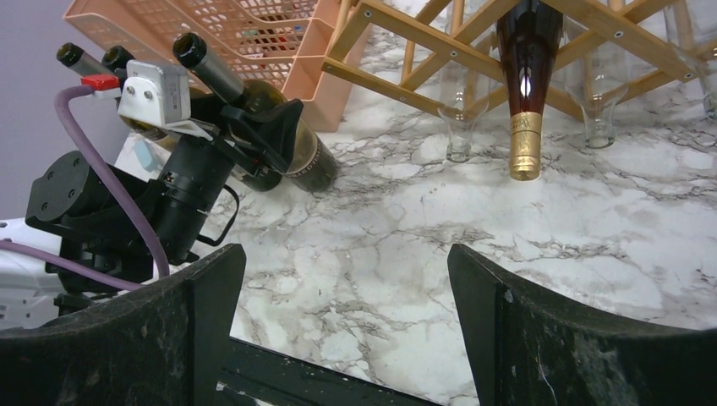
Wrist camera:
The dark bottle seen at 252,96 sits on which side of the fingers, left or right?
The dark bottle seen at 252,96? left.

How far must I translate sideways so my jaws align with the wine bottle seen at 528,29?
From here, 17.5 cm to the right.

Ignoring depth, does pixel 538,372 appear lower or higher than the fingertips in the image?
In the image, pixel 538,372 appears lower than the fingertips.

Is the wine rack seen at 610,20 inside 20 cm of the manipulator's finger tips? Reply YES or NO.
NO

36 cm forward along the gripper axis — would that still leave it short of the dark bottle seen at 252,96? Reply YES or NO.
NO

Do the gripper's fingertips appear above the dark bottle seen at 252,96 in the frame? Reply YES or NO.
NO.

